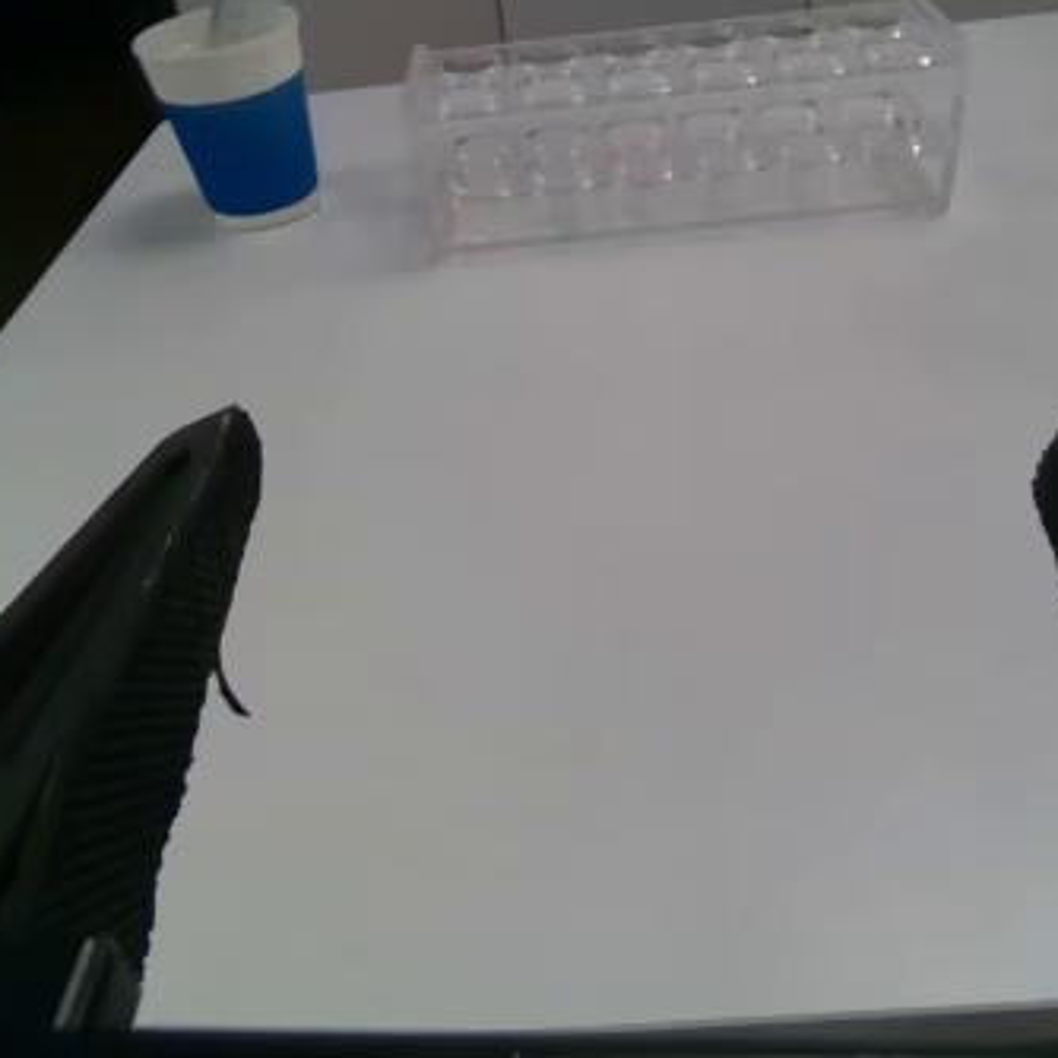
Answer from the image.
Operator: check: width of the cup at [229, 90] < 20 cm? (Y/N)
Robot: Y
